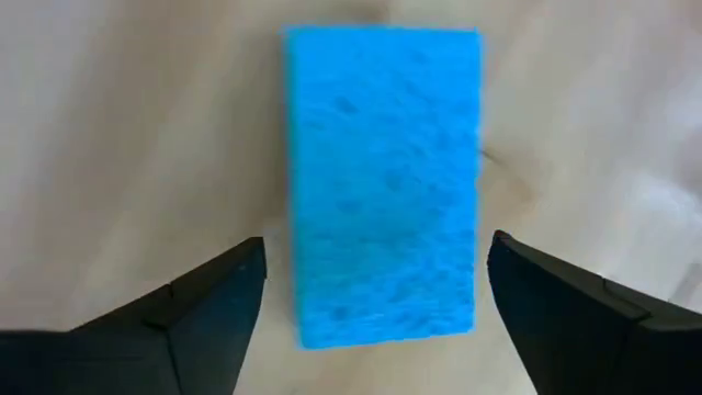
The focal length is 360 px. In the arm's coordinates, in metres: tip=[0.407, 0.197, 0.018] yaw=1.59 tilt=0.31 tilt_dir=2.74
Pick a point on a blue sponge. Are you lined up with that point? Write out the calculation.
Blue sponge: at (383, 181)
Where the gripper would land: (383, 256)
Error right in the image: about -0.003 m
Error up in the image: about 0.023 m
Image right, in the arm's axes = (cos(yaw), sin(yaw)) = (cos(1.59), sin(1.59)) = (-0.019, 1.000)
Image up, in the arm's axes = (-sin(yaw), cos(yaw)) = (-1.000, -0.019)
Move = error right * image right + error up * image up = -0.003 * (-0.019, 1.000) + 0.023 * (-1.000, -0.019) = (-0.023, -0.003) m
New position = tip + move = (0.407, 0.197) + (-0.023, -0.003) = (0.384, 0.194) m
Length of the move = sqrt((-0.023)^2 + (-0.003)^2) = 0.023 m
Lined up (within 0.02 m)? 0.023 >= 0.02, so no
